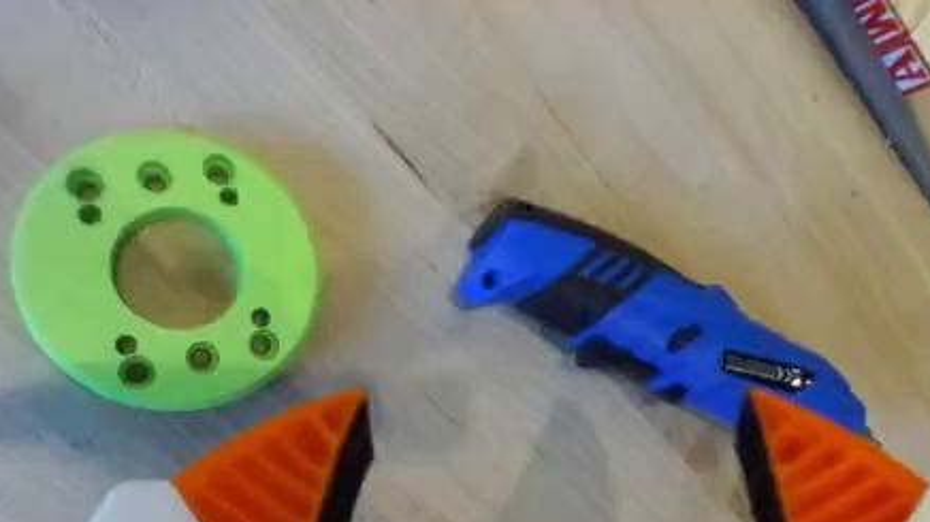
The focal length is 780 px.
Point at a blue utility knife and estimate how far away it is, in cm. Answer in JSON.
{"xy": [764, 373], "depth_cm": 30.3}
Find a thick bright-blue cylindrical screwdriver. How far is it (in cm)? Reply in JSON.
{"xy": [645, 331], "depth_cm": 29.4}
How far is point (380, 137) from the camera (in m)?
0.30
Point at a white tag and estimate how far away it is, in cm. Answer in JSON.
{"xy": [903, 33], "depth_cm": 40.2}
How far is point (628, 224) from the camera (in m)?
0.35
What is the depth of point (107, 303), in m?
0.24
